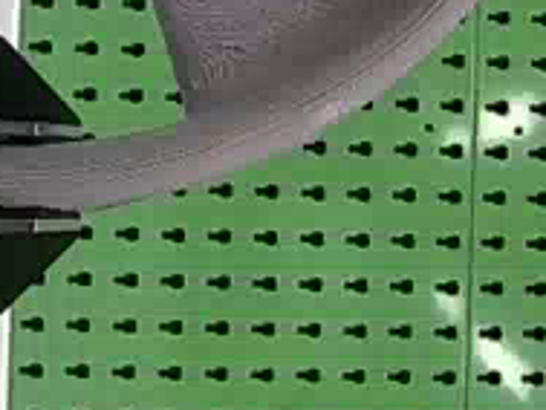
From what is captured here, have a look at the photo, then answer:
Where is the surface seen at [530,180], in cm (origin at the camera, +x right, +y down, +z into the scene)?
(28.4, -2.7, 66.5)

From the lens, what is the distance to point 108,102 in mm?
687

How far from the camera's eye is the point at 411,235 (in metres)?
0.678

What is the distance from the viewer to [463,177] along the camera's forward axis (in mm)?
669

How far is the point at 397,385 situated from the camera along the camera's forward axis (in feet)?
2.236

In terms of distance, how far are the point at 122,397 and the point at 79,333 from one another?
83mm

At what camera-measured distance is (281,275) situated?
684mm

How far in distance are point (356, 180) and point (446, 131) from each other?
0.112 meters

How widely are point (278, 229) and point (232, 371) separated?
0.162 meters

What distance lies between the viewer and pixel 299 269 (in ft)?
2.241

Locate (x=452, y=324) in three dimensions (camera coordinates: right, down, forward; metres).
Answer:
(0.197, 0.132, 0.676)

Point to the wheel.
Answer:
(293, 119)

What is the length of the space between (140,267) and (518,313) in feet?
1.366

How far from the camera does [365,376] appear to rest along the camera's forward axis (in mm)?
684

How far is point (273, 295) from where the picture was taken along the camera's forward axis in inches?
26.99
